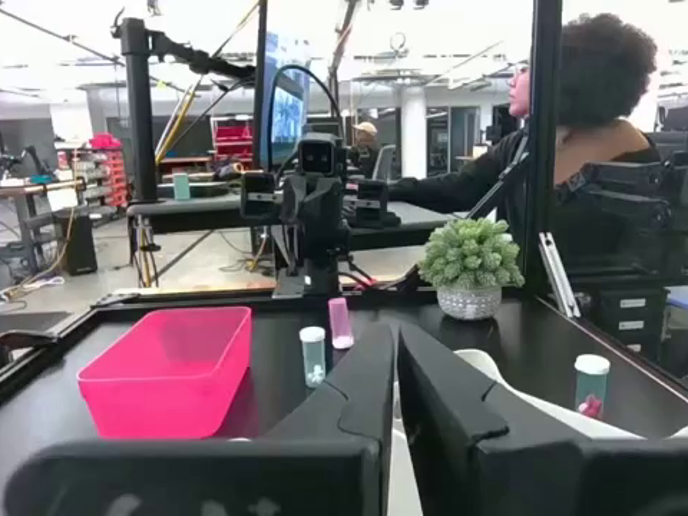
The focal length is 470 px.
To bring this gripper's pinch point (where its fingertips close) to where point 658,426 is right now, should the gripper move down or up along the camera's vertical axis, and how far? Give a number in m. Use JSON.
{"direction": "down", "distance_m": 0.109}

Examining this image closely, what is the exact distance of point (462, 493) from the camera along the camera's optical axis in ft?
0.203

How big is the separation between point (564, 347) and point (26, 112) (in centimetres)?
460.6

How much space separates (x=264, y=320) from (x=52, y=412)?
23.8cm

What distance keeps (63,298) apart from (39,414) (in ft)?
8.965

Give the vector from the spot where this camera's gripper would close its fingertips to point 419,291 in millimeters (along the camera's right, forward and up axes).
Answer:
(93, 538, -27)

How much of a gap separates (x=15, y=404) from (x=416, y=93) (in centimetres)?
356.6

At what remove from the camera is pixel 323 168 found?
53.9 cm

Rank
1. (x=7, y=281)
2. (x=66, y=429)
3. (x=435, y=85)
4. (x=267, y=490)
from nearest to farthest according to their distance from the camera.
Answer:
(x=267, y=490) → (x=66, y=429) → (x=7, y=281) → (x=435, y=85)

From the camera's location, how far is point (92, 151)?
376.3 cm

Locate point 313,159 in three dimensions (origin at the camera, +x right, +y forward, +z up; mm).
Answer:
(-34, 529, 111)

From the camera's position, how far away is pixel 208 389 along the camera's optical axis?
373 mm

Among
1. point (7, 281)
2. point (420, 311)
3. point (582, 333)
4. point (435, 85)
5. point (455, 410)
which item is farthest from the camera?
point (435, 85)

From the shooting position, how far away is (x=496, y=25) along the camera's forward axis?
11.427ft

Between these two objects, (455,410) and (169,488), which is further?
(455,410)

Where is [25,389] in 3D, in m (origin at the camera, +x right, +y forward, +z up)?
(-0.328, 0.479, -0.135)

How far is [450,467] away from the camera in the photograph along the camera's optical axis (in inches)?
2.61

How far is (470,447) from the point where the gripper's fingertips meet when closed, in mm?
51

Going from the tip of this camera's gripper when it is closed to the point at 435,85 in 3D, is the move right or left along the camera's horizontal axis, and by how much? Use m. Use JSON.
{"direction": "right", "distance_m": 0.697}

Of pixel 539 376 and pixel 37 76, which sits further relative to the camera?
pixel 37 76

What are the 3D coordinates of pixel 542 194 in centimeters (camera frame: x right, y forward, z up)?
(29.6, 68.4, 9.5)

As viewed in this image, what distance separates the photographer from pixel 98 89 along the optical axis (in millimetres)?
3917

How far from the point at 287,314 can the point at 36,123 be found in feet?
14.055

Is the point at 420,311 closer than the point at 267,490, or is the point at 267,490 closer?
the point at 267,490

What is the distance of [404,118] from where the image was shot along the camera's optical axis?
3450 millimetres

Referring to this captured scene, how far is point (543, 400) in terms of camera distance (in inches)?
15.13

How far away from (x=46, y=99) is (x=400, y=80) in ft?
9.562
